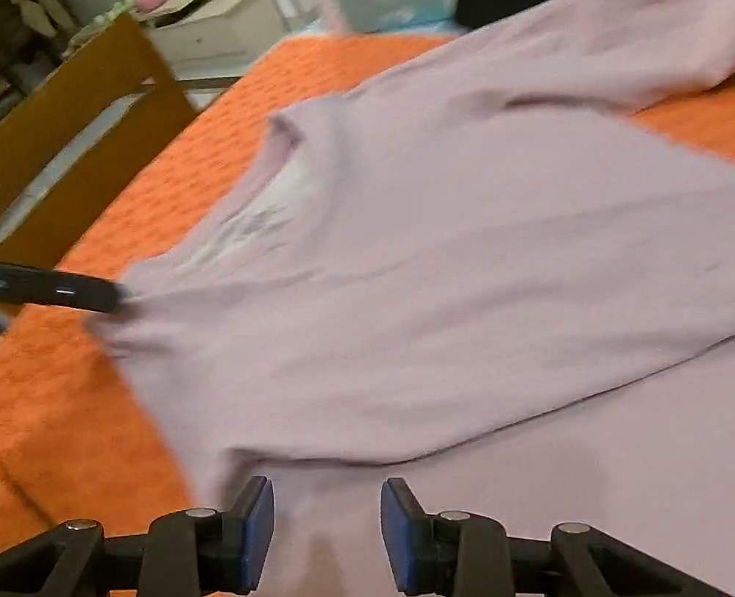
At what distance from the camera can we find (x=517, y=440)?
0.21 meters

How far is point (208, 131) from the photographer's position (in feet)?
1.60

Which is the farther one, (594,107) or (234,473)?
(594,107)

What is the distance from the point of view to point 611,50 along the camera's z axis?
1.103 ft

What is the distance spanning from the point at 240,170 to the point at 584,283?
28.8 centimetres

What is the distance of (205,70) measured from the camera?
2.81 metres

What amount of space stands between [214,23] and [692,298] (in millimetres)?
2903

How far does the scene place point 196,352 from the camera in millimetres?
301

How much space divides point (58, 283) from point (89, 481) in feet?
0.39

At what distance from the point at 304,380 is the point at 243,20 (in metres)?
2.76

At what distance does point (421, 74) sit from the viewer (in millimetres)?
397

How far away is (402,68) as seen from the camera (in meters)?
0.41

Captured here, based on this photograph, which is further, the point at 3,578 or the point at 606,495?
the point at 606,495

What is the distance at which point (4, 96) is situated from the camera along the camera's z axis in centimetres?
360.7

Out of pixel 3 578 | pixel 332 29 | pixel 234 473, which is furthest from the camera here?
pixel 332 29

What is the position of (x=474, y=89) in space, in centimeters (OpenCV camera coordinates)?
(7.7, -15.0, 36.7)

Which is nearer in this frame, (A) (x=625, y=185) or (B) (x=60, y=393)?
(A) (x=625, y=185)

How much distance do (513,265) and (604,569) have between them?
0.622 feet

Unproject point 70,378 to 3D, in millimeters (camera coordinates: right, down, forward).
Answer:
(-208, 52, 343)

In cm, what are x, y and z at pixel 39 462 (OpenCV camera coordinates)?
(-21.7, 10.4, 30.4)

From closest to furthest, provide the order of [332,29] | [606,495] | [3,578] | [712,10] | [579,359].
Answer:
1. [3,578]
2. [606,495]
3. [579,359]
4. [712,10]
5. [332,29]

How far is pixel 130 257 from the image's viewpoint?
406 mm

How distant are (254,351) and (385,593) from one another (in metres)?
0.15
